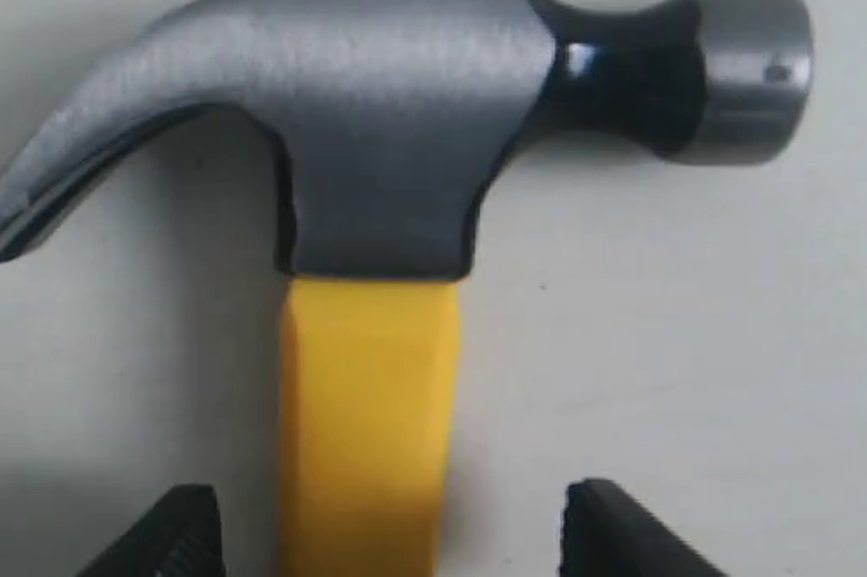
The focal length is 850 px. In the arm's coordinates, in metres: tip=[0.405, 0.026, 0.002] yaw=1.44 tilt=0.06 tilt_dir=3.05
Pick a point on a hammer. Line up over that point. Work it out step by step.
Hammer: pixel (396, 82)
Spot straight below the gripper: (395, 548)
Error right in the picture ≈ -0.001 m
Error up in the picture ≈ 0.063 m
Picture right, in the arm's axes = (cos(yaw), sin(yaw)) = (cos(1.44), sin(1.44)) = (0.130, 0.991)
Picture up, in the arm's axes = (-sin(yaw), cos(yaw)) = (-0.991, 0.130)
Move = error right · picture right + error up · picture up = -0.001 · (0.130, 0.991) + 0.063 · (-0.991, 0.130) = (-0.063, 0.007) m
Target = tip + move = (0.405, 0.026) + (-0.063, 0.007) = (0.342, 0.033) m
Distance to move = √((-0.063)² + 0.007²) = 0.063 m
Lined up to begin with (within 0.02 m)? 0.063 ≥ 0.02, so no
